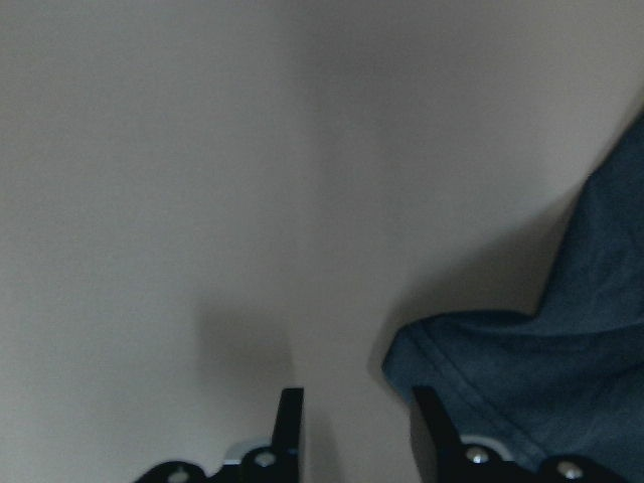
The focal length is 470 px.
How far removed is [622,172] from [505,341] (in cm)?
8.8

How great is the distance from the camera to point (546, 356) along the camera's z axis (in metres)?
0.21

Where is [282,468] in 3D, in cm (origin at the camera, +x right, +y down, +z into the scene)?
(-0.9, 5.1, 10.6)

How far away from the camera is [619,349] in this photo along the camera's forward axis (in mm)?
213

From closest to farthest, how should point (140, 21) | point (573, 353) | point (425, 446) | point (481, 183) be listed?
1. point (425, 446)
2. point (140, 21)
3. point (481, 183)
4. point (573, 353)

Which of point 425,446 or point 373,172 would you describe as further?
point 373,172

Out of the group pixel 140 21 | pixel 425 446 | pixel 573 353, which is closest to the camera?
pixel 425 446

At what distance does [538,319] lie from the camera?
8.13 inches

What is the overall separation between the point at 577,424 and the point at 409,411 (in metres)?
0.07

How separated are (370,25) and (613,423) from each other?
7.88 inches

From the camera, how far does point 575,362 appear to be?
0.694ft

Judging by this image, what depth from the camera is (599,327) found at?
0.21 metres

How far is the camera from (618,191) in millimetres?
202

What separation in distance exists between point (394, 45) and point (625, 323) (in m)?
0.16

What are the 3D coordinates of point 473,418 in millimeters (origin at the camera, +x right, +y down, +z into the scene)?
(67, 77, 207)

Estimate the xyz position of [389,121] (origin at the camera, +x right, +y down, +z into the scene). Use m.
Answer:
(0.026, -0.047, 0.180)

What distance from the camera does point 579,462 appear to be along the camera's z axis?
104 mm

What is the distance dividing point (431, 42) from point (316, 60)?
1.78 inches

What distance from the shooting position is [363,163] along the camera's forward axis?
0.18m

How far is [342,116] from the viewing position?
0.18 metres

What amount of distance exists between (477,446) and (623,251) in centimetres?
14.1

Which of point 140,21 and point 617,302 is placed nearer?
point 140,21
